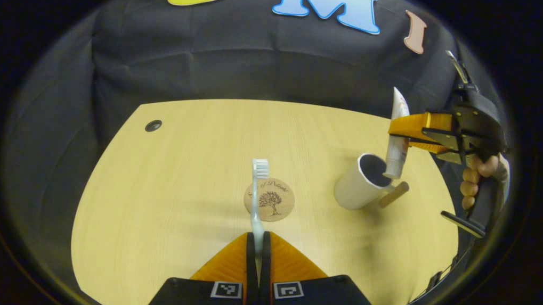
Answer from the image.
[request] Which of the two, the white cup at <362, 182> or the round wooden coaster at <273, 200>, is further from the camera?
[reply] the round wooden coaster
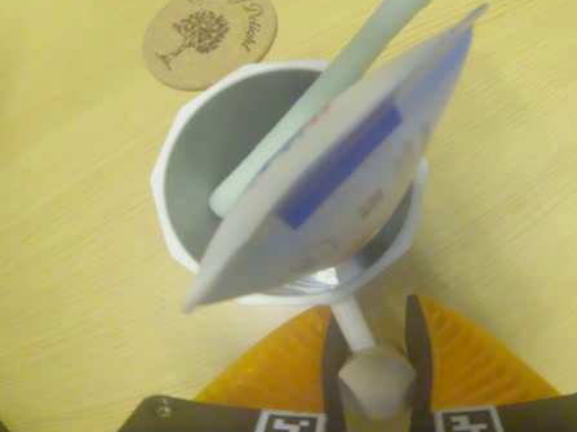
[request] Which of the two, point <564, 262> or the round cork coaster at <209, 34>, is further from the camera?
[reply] the round cork coaster at <209, 34>
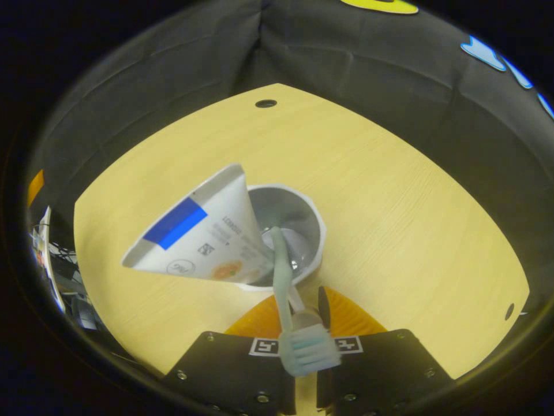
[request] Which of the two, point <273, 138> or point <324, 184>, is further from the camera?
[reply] point <273, 138>
